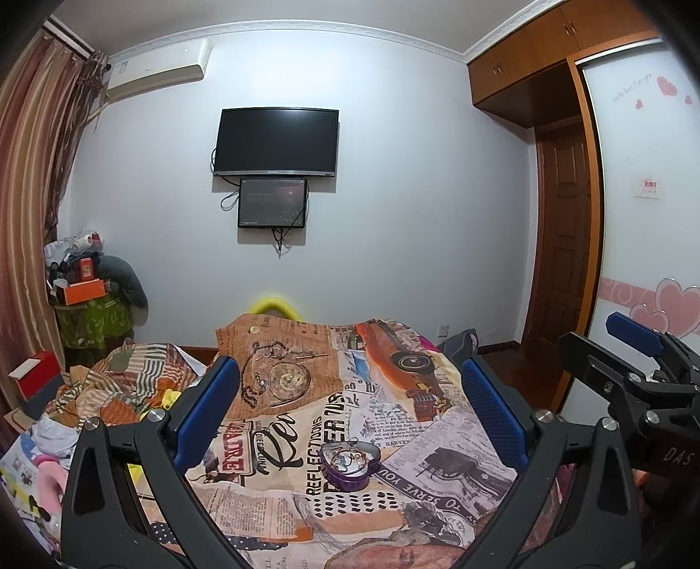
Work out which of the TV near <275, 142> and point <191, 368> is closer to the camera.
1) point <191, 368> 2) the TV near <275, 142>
1
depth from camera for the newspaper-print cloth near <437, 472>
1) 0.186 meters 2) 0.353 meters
2
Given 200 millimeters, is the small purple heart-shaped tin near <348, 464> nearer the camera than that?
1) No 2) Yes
1
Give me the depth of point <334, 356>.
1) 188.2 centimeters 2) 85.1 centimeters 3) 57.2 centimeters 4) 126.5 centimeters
2
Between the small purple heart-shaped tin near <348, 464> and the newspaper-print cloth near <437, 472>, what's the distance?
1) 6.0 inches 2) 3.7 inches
1
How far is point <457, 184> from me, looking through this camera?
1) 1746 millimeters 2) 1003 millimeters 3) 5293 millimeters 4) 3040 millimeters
1
